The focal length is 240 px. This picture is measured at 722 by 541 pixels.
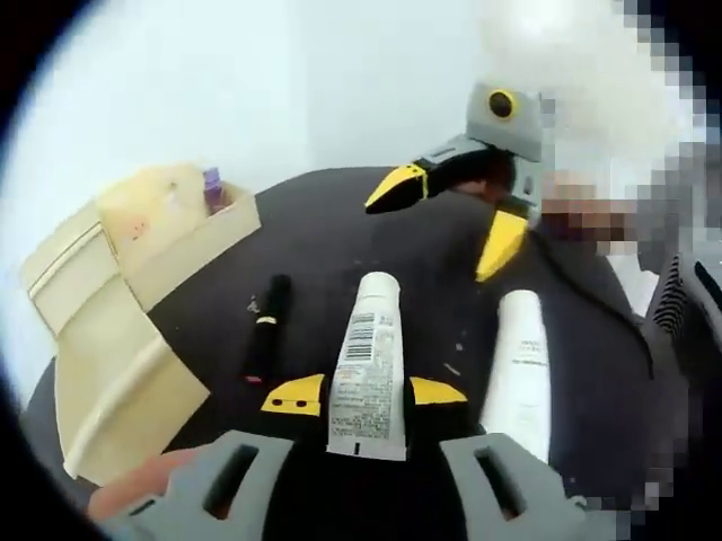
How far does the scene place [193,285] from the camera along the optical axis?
0.225m

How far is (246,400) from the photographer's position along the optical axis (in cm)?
11.5

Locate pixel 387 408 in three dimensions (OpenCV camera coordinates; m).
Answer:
(0.010, 0.061, 0.093)

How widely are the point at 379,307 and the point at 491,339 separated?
7.7cm

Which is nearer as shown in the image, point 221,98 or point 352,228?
point 352,228

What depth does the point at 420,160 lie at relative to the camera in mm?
184

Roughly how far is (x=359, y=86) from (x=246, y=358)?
639mm

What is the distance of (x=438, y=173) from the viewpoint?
17.8 cm

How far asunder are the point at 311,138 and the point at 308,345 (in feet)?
2.199

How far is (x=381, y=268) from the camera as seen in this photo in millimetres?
212

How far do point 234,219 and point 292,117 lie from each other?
0.455 meters

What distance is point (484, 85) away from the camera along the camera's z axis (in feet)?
0.434

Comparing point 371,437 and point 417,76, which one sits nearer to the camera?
point 371,437

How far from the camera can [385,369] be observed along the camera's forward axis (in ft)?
0.351

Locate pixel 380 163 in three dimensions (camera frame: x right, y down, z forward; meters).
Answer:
(0.042, -0.290, 0.604)

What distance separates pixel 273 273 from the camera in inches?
8.92

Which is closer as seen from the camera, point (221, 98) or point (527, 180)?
point (527, 180)

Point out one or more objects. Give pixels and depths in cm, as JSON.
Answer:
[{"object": "dark counter", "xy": [328, 231], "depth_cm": 29.2}, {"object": "white tube", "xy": [368, 366], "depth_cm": 10.8}, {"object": "black pen-like stick", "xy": [267, 327], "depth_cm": 15.1}]
